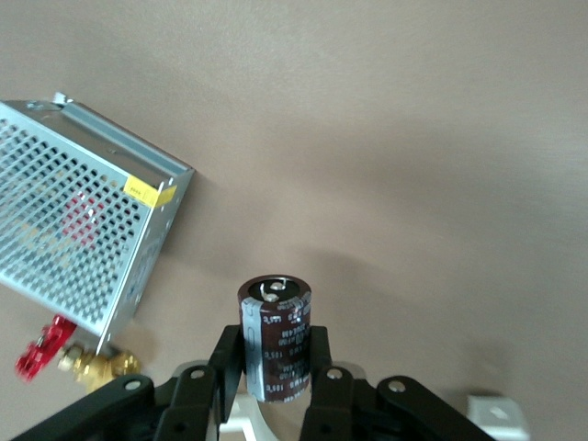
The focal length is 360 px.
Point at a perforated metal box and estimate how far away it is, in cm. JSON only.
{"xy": [73, 230], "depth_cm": 20.4}
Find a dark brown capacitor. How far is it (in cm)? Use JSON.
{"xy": [277, 316], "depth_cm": 13.6}
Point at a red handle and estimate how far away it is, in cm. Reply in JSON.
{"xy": [46, 347], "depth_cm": 23.8}
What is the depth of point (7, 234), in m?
0.215
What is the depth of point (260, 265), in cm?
23.1
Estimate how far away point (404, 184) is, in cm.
20.0
